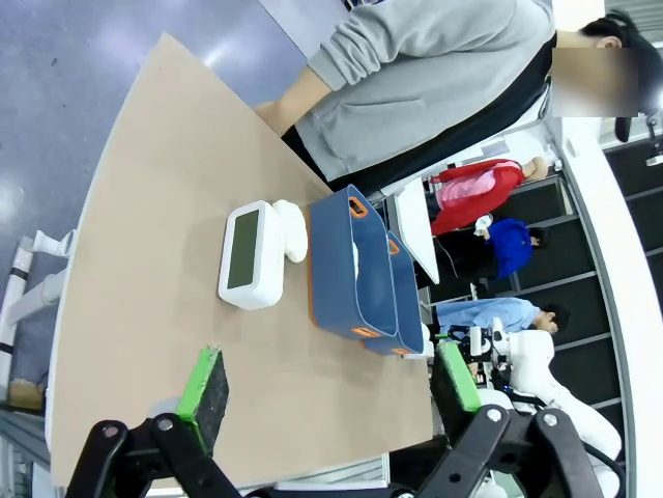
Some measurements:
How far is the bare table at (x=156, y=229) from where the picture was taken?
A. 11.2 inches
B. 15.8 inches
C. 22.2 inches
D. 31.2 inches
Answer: B
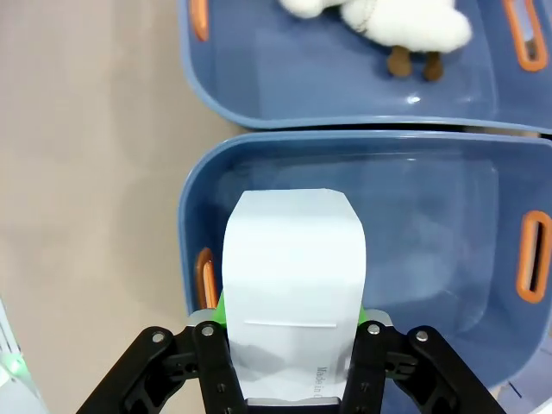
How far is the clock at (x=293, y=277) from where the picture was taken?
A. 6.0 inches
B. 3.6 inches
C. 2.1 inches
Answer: B
